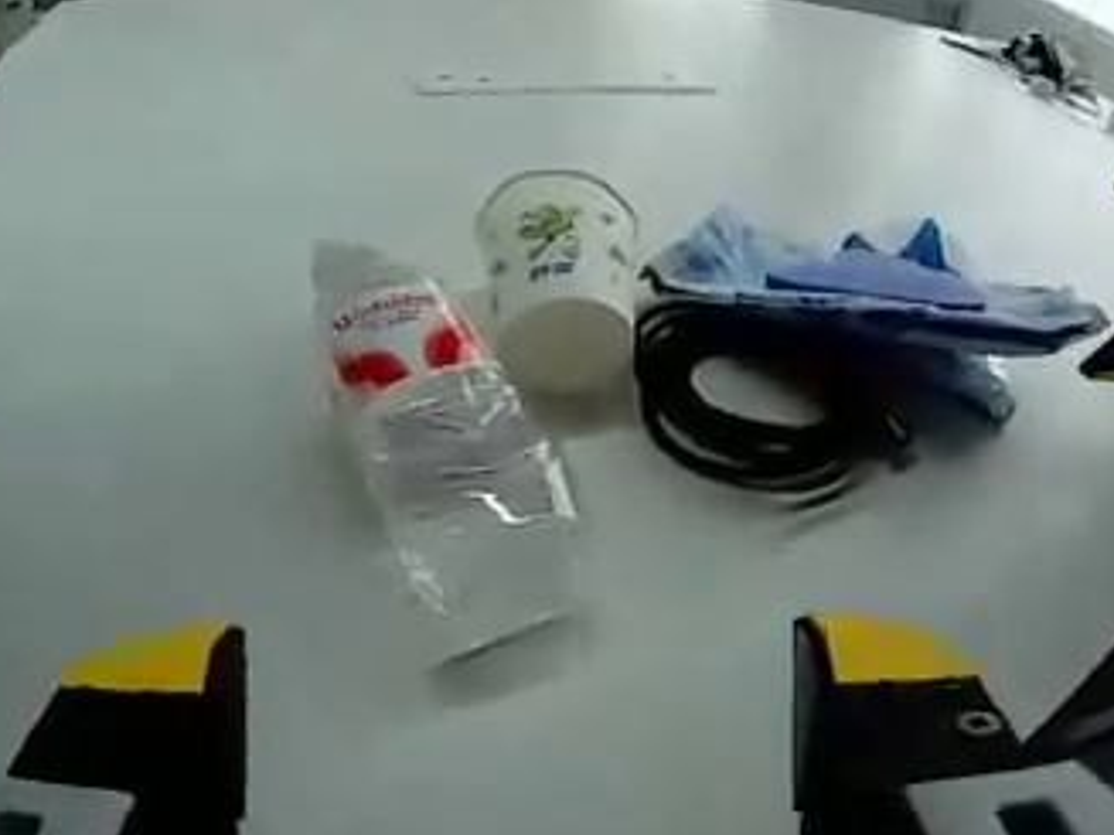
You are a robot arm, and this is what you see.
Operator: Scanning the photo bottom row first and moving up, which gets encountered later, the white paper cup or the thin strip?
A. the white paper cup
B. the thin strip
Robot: B
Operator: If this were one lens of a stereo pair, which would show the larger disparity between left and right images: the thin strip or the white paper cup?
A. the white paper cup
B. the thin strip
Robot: A
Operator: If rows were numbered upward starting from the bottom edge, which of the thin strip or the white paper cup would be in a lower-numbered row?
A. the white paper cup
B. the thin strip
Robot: A
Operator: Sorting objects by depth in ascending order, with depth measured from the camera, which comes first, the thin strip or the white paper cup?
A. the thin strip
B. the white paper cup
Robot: B
